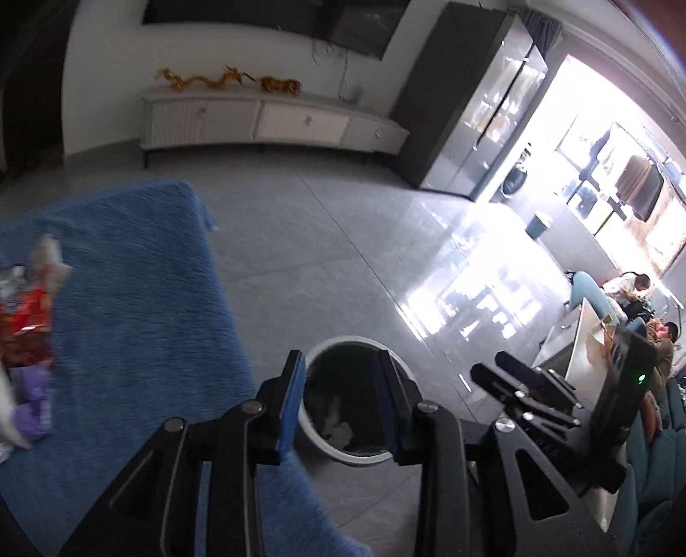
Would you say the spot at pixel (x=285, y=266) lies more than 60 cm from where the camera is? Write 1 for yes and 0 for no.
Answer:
1
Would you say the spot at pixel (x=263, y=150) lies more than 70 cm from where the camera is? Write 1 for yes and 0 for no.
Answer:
1
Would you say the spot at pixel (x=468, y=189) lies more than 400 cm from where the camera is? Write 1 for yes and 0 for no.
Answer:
0
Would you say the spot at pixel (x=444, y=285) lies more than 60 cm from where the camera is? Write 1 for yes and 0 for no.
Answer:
1
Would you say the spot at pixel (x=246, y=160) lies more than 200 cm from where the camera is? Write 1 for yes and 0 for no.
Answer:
0
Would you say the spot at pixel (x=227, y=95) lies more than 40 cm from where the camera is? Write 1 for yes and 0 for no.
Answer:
1
